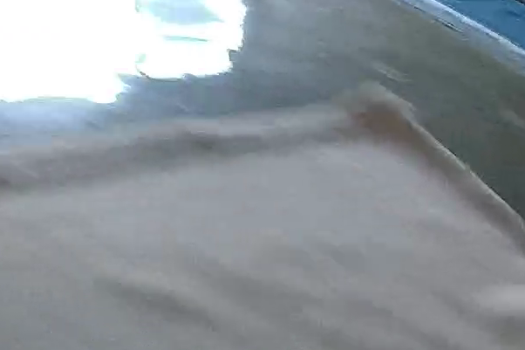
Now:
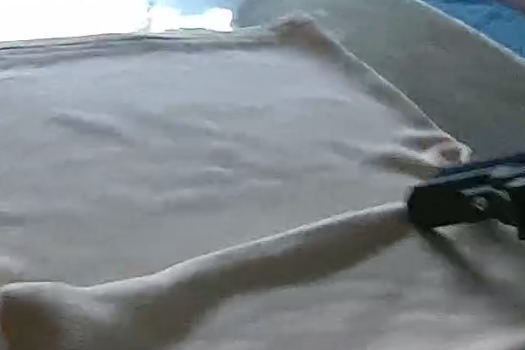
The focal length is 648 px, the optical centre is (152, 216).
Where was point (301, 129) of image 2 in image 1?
[418, 274]
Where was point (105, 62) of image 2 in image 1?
[167, 173]
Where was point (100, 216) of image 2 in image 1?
out of view
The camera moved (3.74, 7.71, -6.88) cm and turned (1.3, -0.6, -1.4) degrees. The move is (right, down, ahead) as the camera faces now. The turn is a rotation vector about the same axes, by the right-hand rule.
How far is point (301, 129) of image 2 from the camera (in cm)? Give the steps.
Same point in image 1: (418, 274)
Lens distortion: too large to triangulate
Estimated depth ~ 32.2 cm
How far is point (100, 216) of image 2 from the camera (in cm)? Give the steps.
Same point in image 1: out of view, so can't triangulate
Estimated depth ~ 24.9 cm
